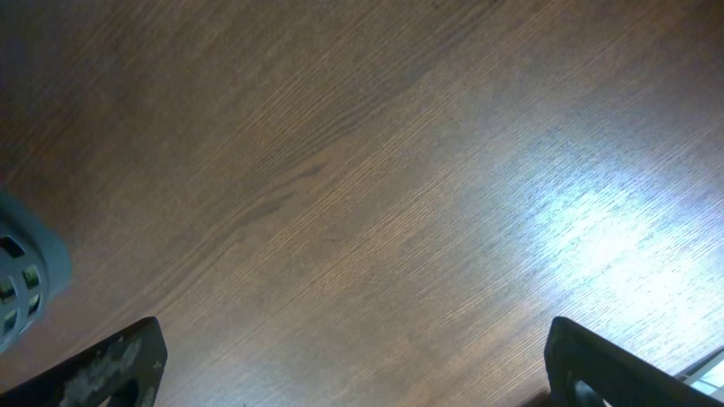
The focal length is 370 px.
Question: The container near x=23, y=271 — how far ahead of the fingertips along the approach axis? No need to be exact.
Answer: 17 centimeters.

Question: which way to nudge the arm for the container near x=23, y=271, left or right
Answer: Left.

